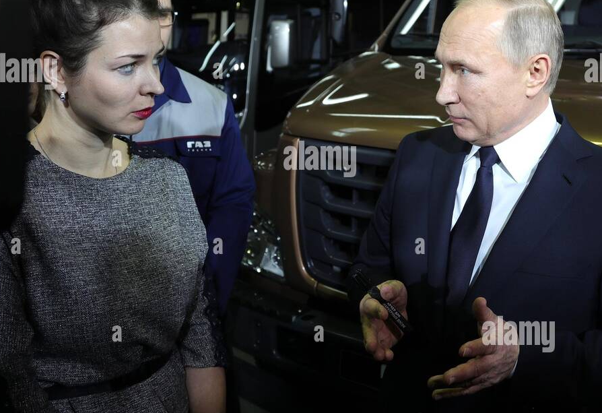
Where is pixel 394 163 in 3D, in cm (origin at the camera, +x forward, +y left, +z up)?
(217, -27, 13)

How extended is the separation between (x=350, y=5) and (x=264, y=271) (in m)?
6.07

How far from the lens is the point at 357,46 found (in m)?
8.75

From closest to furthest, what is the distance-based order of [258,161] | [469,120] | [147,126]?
[469,120]
[147,126]
[258,161]

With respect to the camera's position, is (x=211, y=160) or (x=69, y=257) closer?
(x=69, y=257)

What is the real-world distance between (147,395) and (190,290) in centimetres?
26

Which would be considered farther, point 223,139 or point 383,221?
point 223,139

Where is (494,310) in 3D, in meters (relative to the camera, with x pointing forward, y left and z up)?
(1.82, -0.47, -0.25)

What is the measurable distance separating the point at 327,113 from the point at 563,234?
1.42 metres

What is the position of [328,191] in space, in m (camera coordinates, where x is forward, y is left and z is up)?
(3.04, -0.11, 0.06)

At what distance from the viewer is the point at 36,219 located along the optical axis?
5.09ft

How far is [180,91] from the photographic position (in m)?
2.67

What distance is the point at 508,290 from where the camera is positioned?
179 centimetres

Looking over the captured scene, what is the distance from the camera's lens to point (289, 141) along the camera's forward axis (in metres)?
3.12

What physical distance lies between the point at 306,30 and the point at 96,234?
6.58 m

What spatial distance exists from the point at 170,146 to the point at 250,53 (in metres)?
4.65

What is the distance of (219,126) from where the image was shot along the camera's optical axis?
2.71 metres

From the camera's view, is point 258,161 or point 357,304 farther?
point 258,161

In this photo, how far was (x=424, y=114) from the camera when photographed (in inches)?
105

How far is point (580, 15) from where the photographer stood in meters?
3.37

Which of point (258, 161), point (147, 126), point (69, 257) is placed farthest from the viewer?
point (258, 161)

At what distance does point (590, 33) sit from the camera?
3084 millimetres

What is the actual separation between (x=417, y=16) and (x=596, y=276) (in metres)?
2.25
